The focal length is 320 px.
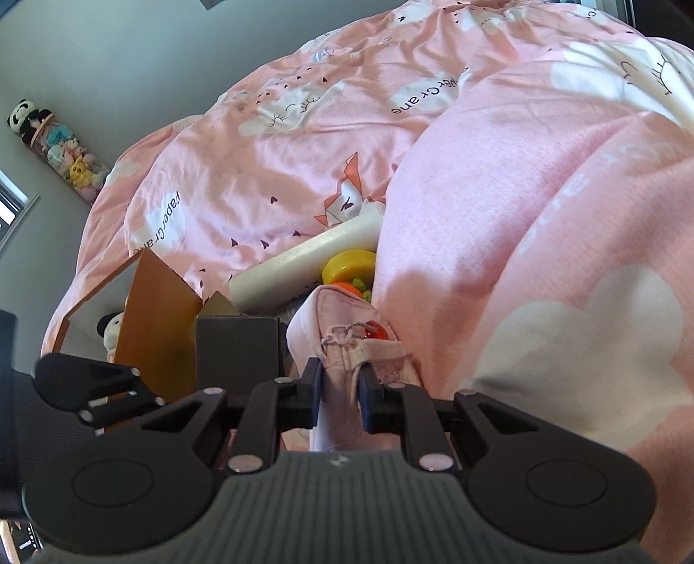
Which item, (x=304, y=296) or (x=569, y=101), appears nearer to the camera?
(x=569, y=101)

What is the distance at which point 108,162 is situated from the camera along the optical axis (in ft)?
5.463

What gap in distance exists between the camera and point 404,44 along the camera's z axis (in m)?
0.572

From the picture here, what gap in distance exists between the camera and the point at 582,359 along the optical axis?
0.291 ft

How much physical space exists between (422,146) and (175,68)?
78.68 inches

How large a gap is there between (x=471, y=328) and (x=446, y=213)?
2.73 inches

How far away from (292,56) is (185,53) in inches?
42.09

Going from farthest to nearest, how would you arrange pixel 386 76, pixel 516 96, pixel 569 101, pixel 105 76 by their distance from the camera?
pixel 105 76 > pixel 386 76 > pixel 516 96 > pixel 569 101

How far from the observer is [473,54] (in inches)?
16.85

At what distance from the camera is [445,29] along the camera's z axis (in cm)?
52.4

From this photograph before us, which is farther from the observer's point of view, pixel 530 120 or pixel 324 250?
pixel 324 250

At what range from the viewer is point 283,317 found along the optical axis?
0.312m

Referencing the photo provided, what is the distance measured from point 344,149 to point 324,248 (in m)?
0.192

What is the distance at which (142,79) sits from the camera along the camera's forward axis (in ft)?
4.507

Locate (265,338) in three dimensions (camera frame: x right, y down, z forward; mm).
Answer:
(-64, 38, 261)

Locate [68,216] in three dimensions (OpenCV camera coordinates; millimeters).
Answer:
(-1779, -491, 1493)

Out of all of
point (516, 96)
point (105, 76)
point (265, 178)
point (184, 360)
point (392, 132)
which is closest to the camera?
point (516, 96)

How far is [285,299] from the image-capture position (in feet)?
1.014

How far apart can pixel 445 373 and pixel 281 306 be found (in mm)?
187

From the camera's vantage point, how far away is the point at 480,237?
162 millimetres

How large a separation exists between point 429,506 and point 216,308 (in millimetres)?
307

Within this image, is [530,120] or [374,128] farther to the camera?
[374,128]

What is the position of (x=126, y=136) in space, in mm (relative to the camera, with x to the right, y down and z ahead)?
(-1423, -1025, 1597)
